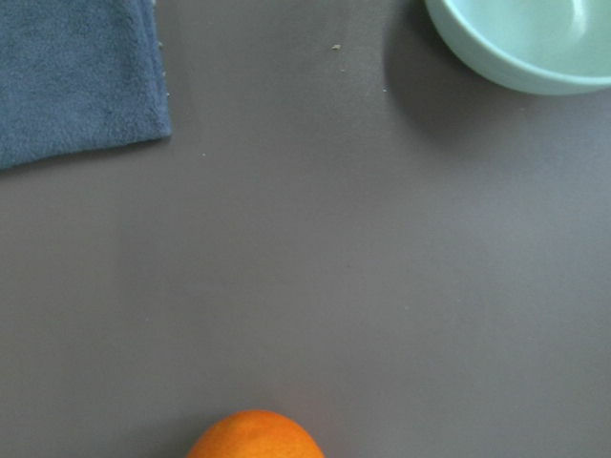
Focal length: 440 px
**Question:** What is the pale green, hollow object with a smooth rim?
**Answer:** It is a bowl.

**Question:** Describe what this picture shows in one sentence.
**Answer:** A grey surface with a folded blue cloth at the top left, a pale green bowl at the top right and a round orange object at the bottom edge.

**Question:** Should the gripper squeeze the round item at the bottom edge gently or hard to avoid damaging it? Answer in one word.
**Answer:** Gently

**Question:** What's the distance between the point at (146,78) and the orange @ (253,434), in centimetres? A rough figure will do.
**Answer:** 18 centimetres

**Question:** Need the farther of the orange @ (253,434) and the point at (324,302) from the camera.
**Answer:** the point at (324,302)

**Question:** How far off is the point at (490,399) from whoever took this picture, in centimetres? A rough figure will do.
**Answer:** 22 centimetres

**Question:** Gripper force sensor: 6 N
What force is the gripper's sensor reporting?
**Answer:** 6 N

